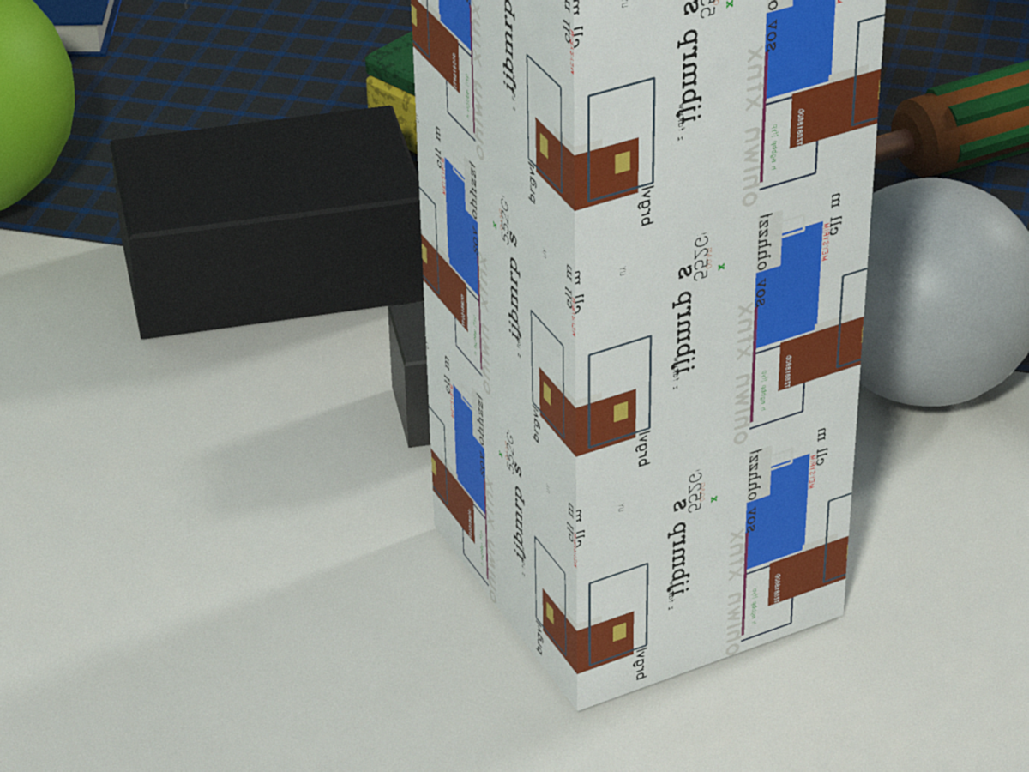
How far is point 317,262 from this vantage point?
732 millimetres

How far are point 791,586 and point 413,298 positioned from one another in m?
0.162

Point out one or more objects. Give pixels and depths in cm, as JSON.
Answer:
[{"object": "block", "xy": [268, 220], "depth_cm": 72.1}]

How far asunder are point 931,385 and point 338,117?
0.185m

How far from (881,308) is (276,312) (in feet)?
0.540

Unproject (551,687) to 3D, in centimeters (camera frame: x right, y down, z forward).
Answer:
(0.8, 6.7, 62.4)

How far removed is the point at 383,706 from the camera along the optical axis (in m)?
0.620

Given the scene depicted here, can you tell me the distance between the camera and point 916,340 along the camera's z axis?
0.672 metres

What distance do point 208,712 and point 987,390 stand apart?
0.212m

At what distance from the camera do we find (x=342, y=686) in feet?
2.053

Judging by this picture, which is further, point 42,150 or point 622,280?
point 42,150

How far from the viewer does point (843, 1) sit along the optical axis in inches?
21.36

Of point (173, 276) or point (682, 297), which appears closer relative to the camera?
point (682, 297)

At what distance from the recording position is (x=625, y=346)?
0.565 meters

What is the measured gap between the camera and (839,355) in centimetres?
59.5

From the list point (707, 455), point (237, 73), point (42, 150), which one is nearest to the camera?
point (707, 455)

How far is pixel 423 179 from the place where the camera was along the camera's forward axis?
61.0cm

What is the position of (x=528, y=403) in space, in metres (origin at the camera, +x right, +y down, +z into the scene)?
(0.003, 0.004, 0.590)
